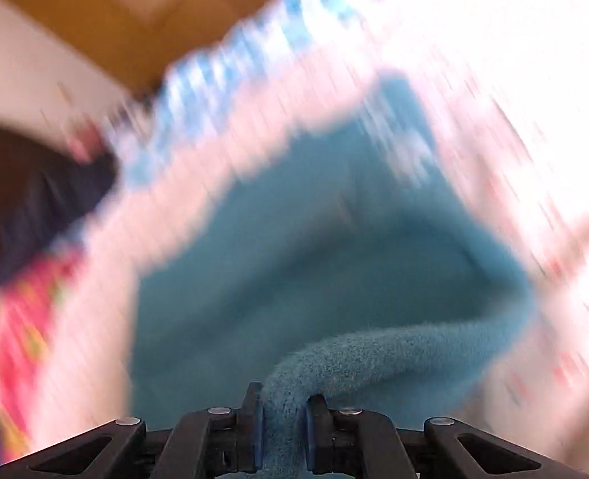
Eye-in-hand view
(1) Find the distance between the spot at 204,157 and the camera. Give it in mm. Number only.
Solution: 759
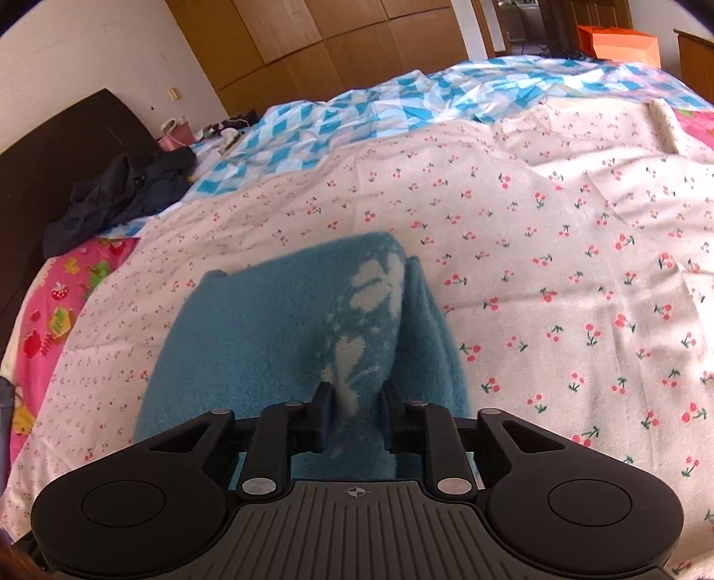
(2) Find the distance between the spot at 554,487 and the camera. Give it in mm. Number only.
Solution: 51
